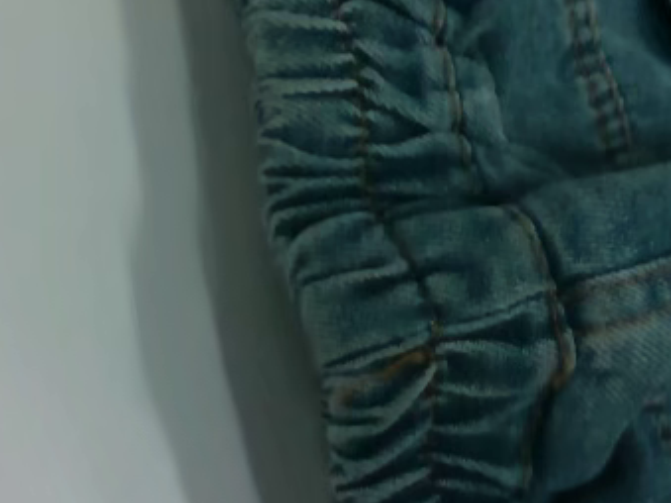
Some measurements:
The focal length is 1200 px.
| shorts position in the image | 573,161 |
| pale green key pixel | Not in this picture |
